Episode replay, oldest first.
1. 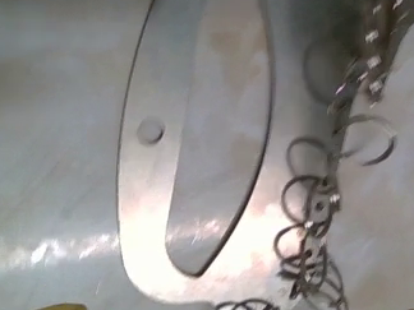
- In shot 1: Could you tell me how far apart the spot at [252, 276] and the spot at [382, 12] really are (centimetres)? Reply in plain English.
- The spot at [252, 276] and the spot at [382, 12] sit about 10.8 centimeters from each other.
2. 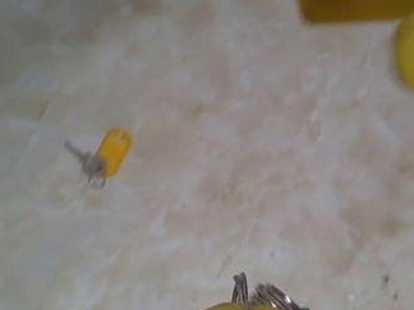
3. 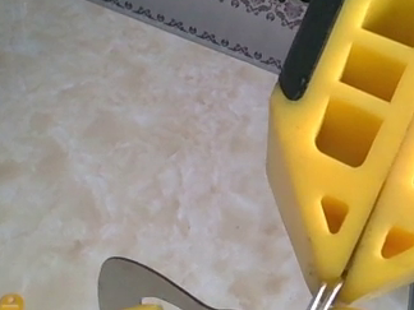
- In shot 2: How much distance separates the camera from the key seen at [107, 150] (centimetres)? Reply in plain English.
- The camera sees the key seen at [107, 150] at a depth of 43.6 centimeters.
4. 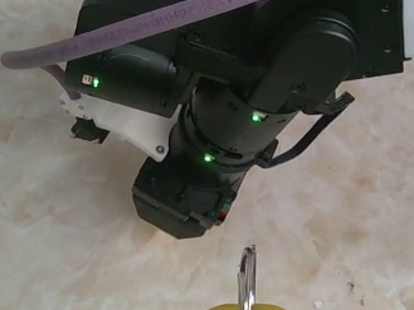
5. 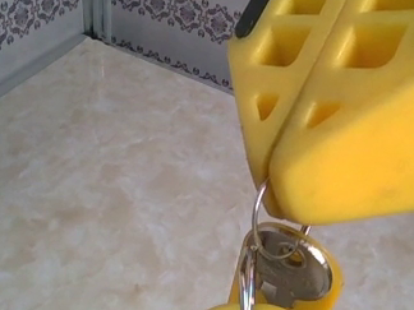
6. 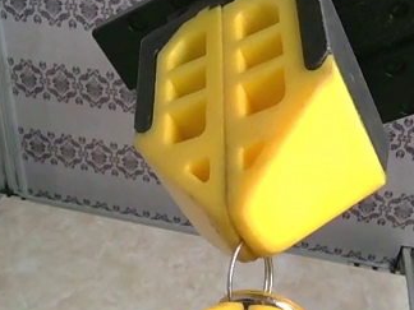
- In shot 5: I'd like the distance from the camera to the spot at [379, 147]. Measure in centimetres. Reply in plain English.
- In camera coordinates, the spot at [379, 147] has a depth of 8.3 centimeters.
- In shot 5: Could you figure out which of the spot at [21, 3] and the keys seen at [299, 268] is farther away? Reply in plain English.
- Seen from the camera, of the spot at [21, 3] and the keys seen at [299, 268] the further one is the spot at [21, 3].
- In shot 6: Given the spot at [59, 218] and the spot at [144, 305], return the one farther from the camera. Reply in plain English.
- Of the spot at [59, 218] and the spot at [144, 305], the one sitting further away is the spot at [59, 218].
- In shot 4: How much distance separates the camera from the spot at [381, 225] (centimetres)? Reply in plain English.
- The spot at [381, 225] sits 49.7 centimeters from the camera.
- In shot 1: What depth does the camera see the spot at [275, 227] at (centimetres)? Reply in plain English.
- From the lens, the spot at [275, 227] is about 19.0 centimeters away.
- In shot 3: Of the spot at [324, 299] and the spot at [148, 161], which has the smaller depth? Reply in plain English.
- Between the spot at [324, 299] and the spot at [148, 161], the one closer to the camera is the spot at [324, 299].
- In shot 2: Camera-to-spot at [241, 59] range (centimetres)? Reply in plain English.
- Along the camera's viewing axis, the spot at [241, 59] is 51.7 centimeters out.
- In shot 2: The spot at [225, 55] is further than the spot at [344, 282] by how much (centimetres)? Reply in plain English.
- Along the depth axis, the spot at [225, 55] lies beyond the spot at [344, 282] by 8.7 centimeters.
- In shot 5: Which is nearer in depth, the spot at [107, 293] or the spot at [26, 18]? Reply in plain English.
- Of the spot at [107, 293] and the spot at [26, 18], nearest the camera position is the spot at [107, 293].
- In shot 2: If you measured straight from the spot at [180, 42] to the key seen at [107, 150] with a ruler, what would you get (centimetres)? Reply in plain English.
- Between the spot at [180, 42] and the key seen at [107, 150], the distance is 14.4 centimeters.
